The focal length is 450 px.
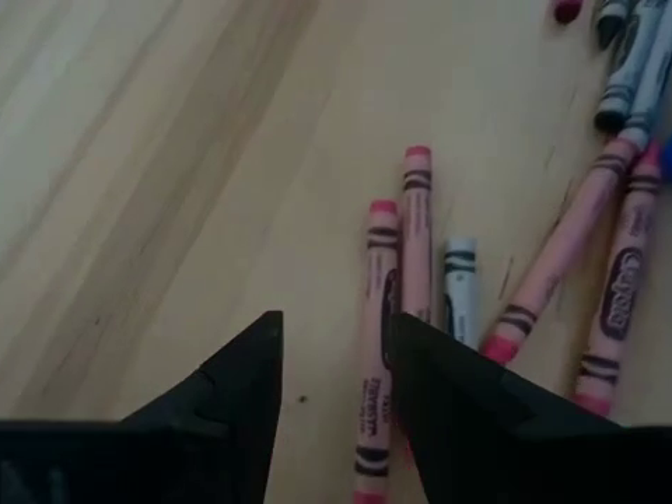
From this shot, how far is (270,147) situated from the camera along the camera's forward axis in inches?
5.87

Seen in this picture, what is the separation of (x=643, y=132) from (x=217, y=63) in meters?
0.143

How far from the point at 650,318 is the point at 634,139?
0.057 meters

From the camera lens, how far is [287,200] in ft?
0.470

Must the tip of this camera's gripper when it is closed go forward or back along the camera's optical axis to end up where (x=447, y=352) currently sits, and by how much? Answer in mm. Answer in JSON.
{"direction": "back", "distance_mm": 26}

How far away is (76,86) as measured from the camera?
15.2 centimetres

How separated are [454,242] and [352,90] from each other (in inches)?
2.54

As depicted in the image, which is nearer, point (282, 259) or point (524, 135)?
point (282, 259)

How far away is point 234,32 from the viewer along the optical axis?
0.163m

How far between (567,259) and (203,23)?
147 millimetres

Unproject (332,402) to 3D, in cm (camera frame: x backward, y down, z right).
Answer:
(-12.5, 4.2, -0.1)

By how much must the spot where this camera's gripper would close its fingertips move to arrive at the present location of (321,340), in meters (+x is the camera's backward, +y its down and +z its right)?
(-0.020, 0.005, -0.005)

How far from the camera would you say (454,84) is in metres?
0.162

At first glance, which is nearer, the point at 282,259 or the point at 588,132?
the point at 282,259

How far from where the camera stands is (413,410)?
0.296 feet

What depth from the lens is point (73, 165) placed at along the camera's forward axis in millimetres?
142

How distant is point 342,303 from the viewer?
0.441 feet

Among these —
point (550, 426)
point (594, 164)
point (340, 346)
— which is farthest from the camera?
point (594, 164)

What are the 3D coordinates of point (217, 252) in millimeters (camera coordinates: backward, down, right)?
(-136, 0, -36)

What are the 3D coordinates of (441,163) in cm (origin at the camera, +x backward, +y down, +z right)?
(-15.2, -2.9, 3.4)

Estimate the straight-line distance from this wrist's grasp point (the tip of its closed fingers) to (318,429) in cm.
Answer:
3.1

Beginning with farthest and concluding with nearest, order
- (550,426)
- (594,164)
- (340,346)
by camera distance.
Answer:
(594,164)
(340,346)
(550,426)

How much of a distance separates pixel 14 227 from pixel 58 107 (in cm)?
4.5

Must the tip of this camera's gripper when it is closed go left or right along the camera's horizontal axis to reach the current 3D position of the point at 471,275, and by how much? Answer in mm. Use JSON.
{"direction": "right", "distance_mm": 38}

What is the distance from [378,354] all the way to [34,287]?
104 mm

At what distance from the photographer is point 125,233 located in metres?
0.136
